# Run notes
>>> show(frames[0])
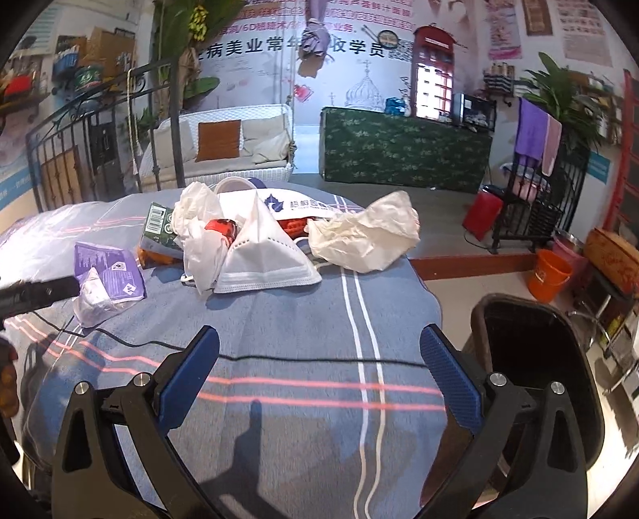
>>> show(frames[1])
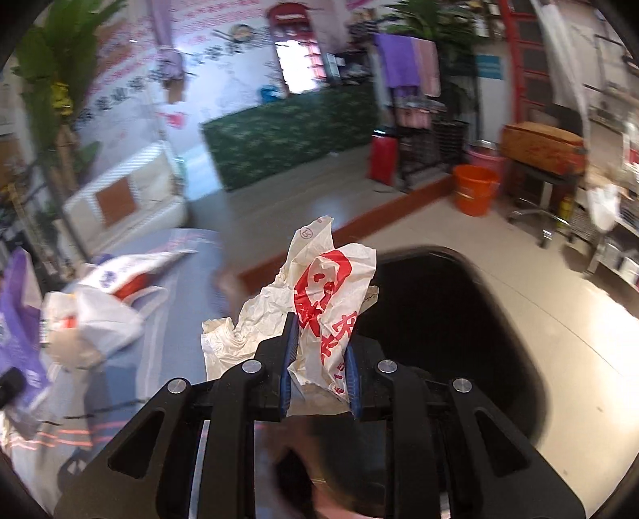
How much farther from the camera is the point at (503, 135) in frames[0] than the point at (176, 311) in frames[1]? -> 171.9 cm.
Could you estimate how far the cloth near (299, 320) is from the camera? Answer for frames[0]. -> 21.3 cm.
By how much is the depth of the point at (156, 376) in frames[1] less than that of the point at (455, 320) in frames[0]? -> 89.6 cm.
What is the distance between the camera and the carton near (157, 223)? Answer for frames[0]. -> 23.4 cm.
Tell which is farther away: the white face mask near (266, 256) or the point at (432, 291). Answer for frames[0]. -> The point at (432, 291).
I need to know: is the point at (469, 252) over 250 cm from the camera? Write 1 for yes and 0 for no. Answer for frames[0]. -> 0
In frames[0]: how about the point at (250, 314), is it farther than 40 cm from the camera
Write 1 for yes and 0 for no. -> 0
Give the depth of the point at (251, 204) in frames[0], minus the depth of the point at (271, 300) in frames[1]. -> 20.1 cm.
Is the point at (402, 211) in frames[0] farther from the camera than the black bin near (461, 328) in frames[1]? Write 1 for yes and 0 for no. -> 0
